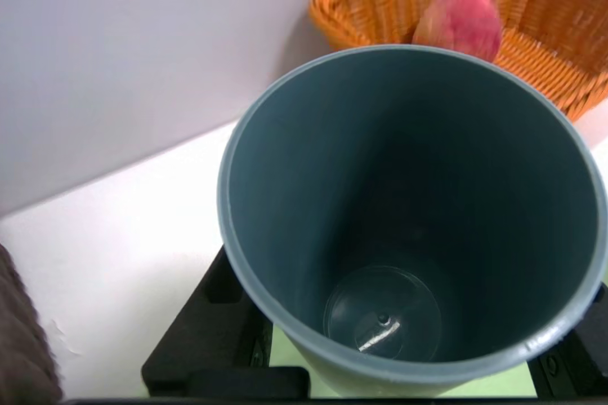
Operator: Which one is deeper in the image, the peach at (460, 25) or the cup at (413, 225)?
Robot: The peach, it's more distant.
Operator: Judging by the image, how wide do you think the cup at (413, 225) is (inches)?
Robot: It measures about 3.1in.
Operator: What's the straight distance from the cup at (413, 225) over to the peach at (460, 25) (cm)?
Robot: My estimate is 21.1cm.
